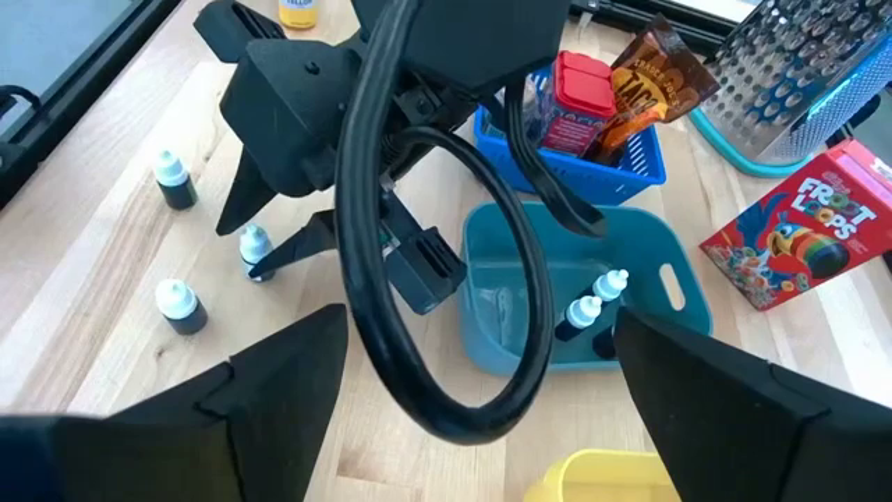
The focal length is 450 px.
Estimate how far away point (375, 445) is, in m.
0.254
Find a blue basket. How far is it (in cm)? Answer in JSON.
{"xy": [605, 186], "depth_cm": 35.4}
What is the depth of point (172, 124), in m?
0.338
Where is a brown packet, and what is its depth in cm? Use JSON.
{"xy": [664, 82], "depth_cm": 34.0}
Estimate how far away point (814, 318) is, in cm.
38.0
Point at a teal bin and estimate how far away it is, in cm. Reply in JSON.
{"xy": [639, 246], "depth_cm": 32.7}
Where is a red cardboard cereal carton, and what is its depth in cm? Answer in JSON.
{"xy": [813, 230], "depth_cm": 31.7}
